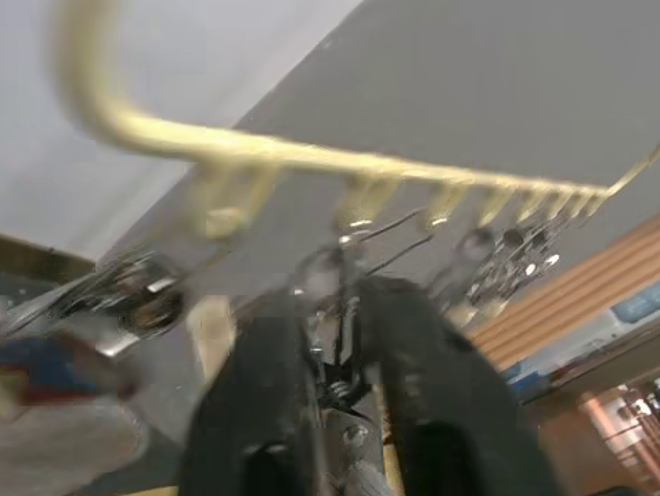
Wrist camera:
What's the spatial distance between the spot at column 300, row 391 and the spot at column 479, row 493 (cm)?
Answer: That's roughly 2.6cm.
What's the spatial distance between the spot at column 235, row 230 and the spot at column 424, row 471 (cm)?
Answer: That's roughly 4.4cm.
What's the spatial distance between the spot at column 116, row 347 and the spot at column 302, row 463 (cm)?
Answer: That's roughly 5.9cm.
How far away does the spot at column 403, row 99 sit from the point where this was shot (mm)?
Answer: Close to 818mm.
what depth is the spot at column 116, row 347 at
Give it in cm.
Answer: It's about 11.0cm away.
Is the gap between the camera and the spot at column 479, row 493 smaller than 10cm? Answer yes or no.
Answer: yes
